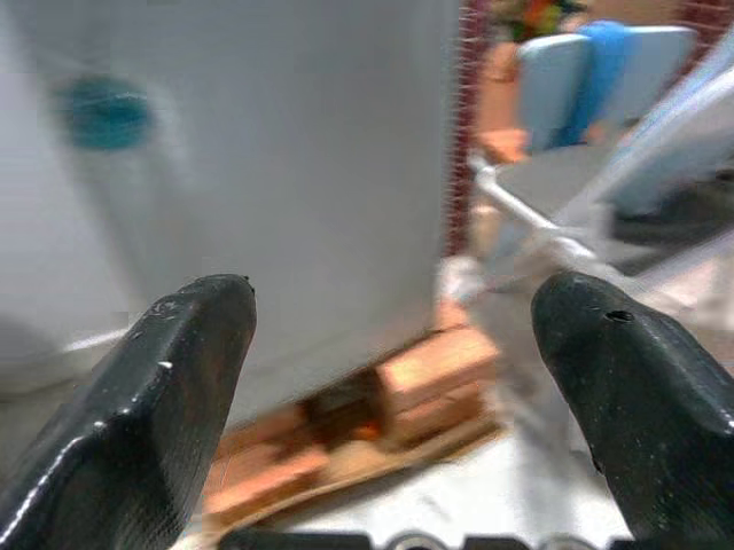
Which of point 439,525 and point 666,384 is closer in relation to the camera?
point 666,384

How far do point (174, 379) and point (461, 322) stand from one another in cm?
88.1

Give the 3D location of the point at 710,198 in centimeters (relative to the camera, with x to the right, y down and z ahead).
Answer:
(60.7, -13.7, 81.6)

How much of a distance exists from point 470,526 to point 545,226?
1.795 ft

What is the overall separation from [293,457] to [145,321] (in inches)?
34.09

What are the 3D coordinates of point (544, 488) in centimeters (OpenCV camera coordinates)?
(33.7, 40.9, 88.7)

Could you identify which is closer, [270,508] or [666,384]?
[666,384]

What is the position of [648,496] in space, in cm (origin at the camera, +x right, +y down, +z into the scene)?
(4.2, 3.3, 6.9)

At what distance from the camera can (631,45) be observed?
844 millimetres

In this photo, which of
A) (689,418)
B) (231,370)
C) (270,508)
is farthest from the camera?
(270,508)

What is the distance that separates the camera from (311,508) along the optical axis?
0.86 m

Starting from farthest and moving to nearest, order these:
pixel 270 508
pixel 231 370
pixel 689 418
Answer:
pixel 270 508, pixel 231 370, pixel 689 418

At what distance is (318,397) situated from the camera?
983 millimetres

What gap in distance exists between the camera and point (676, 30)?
861mm

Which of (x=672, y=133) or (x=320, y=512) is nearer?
(x=672, y=133)

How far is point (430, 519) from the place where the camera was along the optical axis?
0.84 m

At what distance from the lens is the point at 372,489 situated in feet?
2.92

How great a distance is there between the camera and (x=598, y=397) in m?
0.08

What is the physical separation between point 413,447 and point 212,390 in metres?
0.90

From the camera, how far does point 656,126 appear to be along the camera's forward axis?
58.1 cm

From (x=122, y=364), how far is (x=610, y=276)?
29.23 inches

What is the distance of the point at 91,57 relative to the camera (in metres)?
0.41
